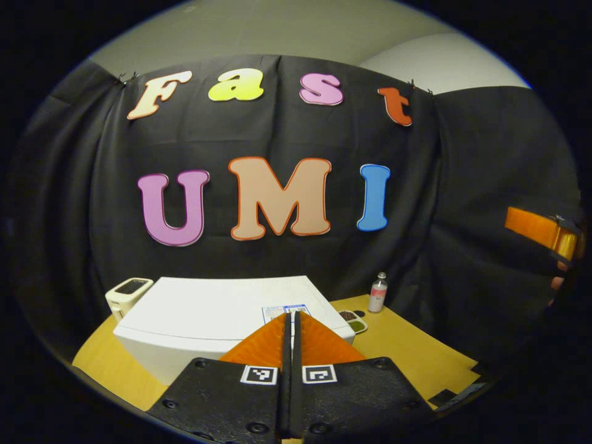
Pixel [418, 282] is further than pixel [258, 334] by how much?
Approx. 30.1 inches.
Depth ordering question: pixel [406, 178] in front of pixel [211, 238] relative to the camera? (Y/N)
N.
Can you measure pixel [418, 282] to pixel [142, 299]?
Approx. 45.5 inches.
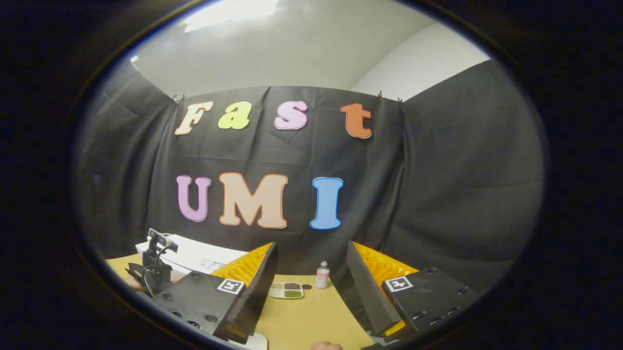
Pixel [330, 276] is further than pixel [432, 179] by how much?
Approx. 5.7 inches.
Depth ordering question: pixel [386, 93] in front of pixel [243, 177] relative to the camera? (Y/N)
N.
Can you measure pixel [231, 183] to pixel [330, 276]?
Approx. 32.6 inches.
